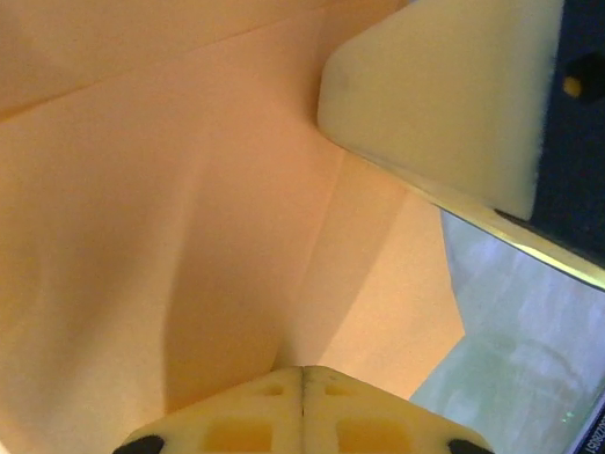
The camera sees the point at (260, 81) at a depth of 0.074 m.
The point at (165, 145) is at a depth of 0.066 m.
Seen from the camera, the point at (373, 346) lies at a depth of 0.112 m.
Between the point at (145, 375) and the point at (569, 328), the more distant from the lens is the point at (569, 328).
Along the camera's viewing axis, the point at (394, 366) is 0.120 m out.
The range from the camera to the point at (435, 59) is 0.062 m.
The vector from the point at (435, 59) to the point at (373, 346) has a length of 0.072 m.
